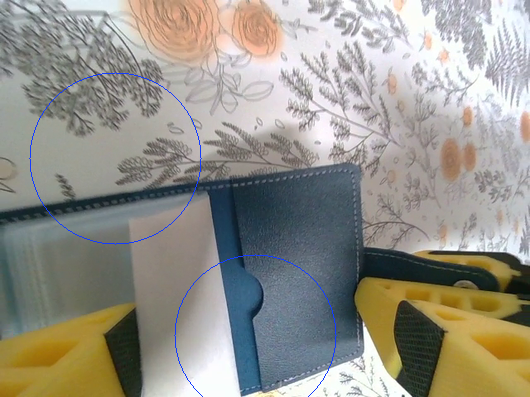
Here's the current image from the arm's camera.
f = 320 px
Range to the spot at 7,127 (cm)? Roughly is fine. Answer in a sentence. The spot at 7,127 has a depth from the camera of 10 centimeters.
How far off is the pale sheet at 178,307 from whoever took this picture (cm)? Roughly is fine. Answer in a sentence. The estimated depth of the pale sheet at 178,307 from the camera is 12 centimeters.
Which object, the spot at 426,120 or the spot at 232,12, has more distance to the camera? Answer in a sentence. Depth comparison of the spot at 426,120 and the spot at 232,12: the farther is the spot at 426,120.
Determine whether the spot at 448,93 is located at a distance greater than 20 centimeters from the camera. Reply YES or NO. YES
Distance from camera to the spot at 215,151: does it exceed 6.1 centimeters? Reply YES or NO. YES
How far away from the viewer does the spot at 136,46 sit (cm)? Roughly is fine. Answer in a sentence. Measured from the camera, the spot at 136,46 is 13 centimeters away.
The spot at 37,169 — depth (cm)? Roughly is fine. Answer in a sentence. From the viewpoint of this photo, the spot at 37,169 is 11 centimeters away.
